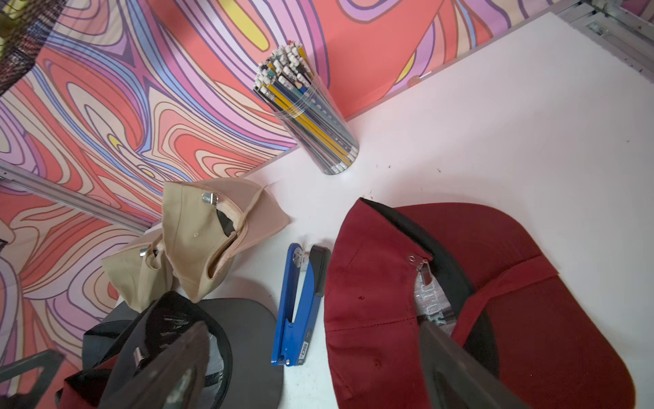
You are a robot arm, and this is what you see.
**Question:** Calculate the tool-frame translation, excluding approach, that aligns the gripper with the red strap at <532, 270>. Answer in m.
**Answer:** right: 0.206m, down: 0.063m

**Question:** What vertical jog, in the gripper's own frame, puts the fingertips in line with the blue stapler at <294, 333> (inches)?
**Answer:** down: 7.5in

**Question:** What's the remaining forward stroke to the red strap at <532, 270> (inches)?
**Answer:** 4.3in

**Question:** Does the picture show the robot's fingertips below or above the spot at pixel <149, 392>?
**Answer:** above

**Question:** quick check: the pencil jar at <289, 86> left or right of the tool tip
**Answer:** left

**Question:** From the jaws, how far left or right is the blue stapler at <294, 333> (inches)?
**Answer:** left: 1.2in

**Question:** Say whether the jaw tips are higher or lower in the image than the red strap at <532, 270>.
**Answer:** lower

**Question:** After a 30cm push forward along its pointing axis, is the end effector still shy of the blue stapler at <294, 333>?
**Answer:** no

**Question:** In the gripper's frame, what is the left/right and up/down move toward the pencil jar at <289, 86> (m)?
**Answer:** left: 0.037m, up: 0.083m

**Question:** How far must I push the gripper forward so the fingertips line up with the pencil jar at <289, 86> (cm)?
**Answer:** 26.4cm

